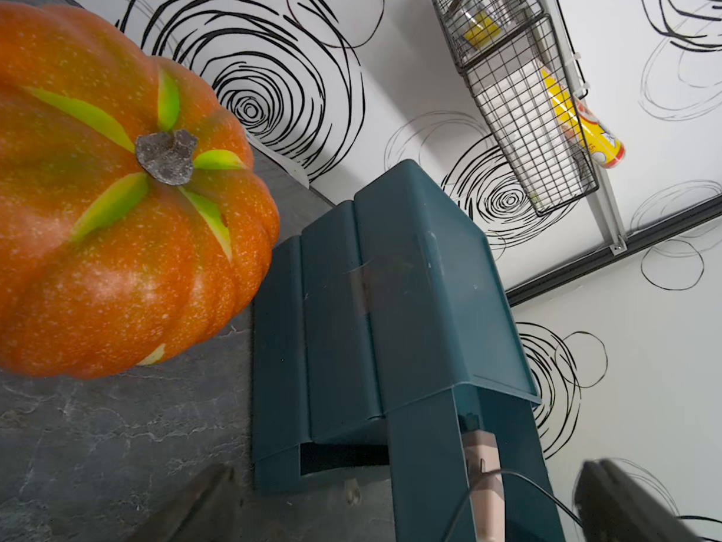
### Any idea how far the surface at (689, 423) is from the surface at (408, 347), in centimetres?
Approx. 75.0 centimetres.

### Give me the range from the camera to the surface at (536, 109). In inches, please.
Approx. 15.2 inches.

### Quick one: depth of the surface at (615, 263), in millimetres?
Approx. 891 millimetres.

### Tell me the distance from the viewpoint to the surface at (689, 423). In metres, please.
Approx. 0.698 metres.

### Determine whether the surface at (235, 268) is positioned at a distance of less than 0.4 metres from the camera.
Yes.

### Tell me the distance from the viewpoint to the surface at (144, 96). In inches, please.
Approx. 10.7 inches.

